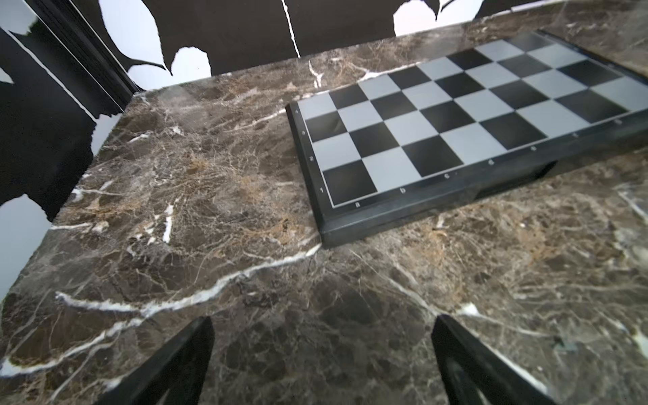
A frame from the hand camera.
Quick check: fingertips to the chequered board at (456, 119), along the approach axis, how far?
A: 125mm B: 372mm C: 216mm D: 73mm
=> A
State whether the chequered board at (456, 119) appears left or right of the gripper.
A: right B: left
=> A
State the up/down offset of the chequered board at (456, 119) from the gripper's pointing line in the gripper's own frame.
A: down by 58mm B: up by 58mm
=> B
